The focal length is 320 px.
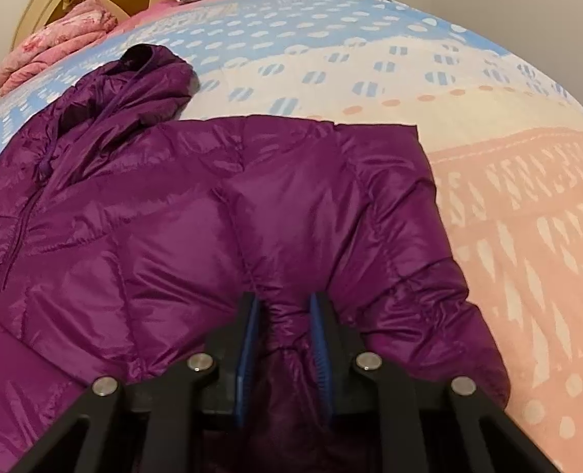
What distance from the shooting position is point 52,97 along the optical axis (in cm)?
43.3

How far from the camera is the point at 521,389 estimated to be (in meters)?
0.082

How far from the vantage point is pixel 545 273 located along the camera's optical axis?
110mm

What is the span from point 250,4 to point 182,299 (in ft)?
2.595

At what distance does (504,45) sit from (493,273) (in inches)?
58.45

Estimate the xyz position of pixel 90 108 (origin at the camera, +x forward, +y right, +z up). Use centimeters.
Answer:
(25.3, -20.5, 12.8)

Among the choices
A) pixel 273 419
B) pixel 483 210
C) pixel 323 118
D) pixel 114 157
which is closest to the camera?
pixel 273 419

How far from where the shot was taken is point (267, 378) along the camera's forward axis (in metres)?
0.092

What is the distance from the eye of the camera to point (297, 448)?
7.8cm

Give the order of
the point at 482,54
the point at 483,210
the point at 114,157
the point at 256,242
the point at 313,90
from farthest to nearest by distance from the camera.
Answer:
the point at 482,54 → the point at 313,90 → the point at 114,157 → the point at 483,210 → the point at 256,242

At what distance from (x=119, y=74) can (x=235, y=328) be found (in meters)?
0.316

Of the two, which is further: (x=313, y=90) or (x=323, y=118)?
(x=313, y=90)

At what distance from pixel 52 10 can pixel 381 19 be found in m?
1.687

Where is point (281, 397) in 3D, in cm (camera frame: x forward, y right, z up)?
(8.8, -0.3, -5.0)

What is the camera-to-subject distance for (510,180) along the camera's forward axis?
15.0 cm

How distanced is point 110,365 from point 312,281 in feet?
0.278

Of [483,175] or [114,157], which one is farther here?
[114,157]

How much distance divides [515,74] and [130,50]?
44.2 cm

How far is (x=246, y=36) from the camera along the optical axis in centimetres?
41.0

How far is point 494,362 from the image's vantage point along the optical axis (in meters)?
0.080

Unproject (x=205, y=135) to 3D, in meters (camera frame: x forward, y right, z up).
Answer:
(0.192, -0.056, 0.066)

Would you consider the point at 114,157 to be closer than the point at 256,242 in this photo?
No

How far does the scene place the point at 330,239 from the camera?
11.5cm
